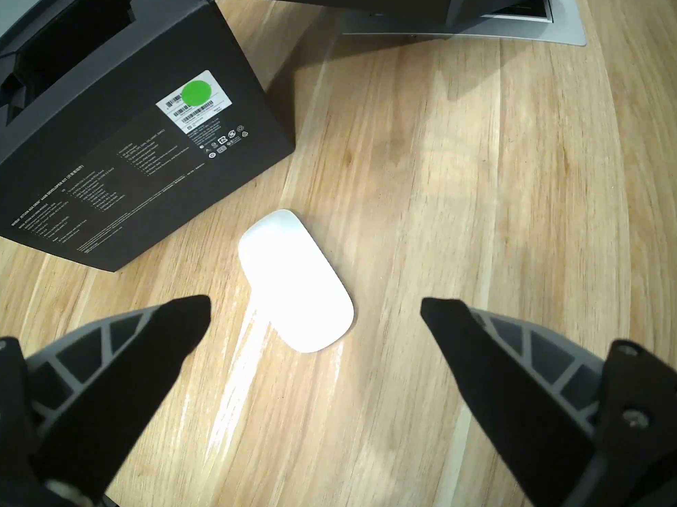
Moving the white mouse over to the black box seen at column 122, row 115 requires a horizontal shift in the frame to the left.
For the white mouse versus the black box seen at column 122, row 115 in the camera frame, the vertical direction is down.
